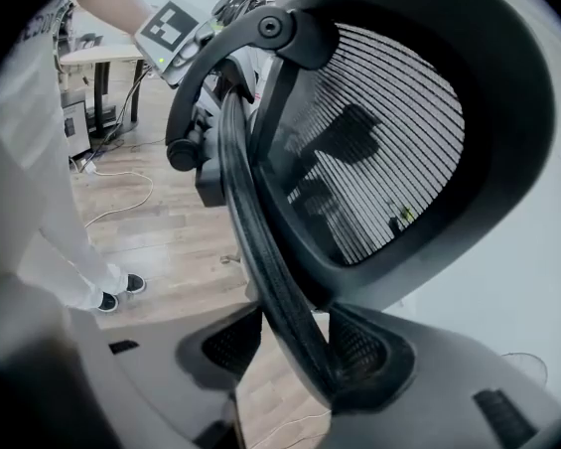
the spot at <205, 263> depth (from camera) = 89.0 cm
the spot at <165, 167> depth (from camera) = 105.5 cm
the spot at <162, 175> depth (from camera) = 101.0 cm
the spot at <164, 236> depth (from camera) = 82.4 cm
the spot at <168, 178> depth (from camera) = 102.9 cm
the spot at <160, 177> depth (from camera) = 99.3 cm
